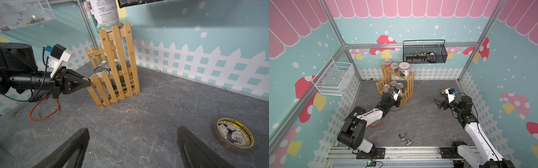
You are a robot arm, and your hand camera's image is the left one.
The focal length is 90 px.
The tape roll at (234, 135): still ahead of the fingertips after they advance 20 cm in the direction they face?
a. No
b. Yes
a.
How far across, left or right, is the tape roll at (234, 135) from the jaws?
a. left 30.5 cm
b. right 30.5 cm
b.
